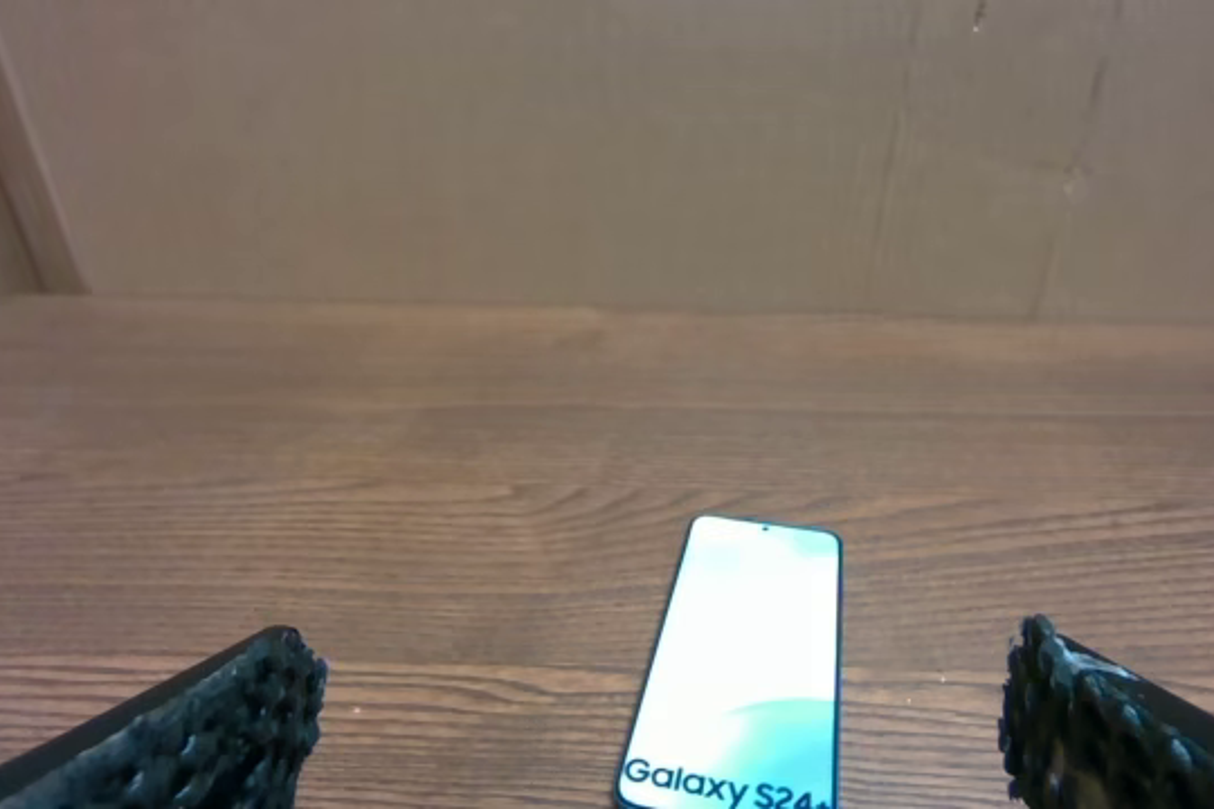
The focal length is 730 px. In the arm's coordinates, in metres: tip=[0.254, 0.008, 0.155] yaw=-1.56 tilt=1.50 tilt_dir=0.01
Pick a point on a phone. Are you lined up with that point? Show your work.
Phone: pixel (729, 749)
Spot straight below the gripper: below the picture
Error right in the picture ≈ 0.029 m
Error up in the picture ≈ 0.097 m
Picture right, in the arm's axes = (cos(yaw), sin(yaw)) = (cos(-1.56), sin(-1.56)) = (0.011, -1.000)
Picture up, in the arm's axes = (-sin(yaw), cos(yaw)) = (1.000, 0.011)
Move = error right × picture right + error up × picture up = 0.029 × (0.011, -1.000) + 0.097 × (1.000, 0.011) = (0.097, -0.028) m
Target = tip + move = (0.254, 0.008) + (0.097, -0.028) = (0.351, -0.020) m
Length of the move = √(0.097² + (-0.028)²) = 0.101 m
Lined up (within 0.02 m)? 0.101 ≥ 0.02, so no
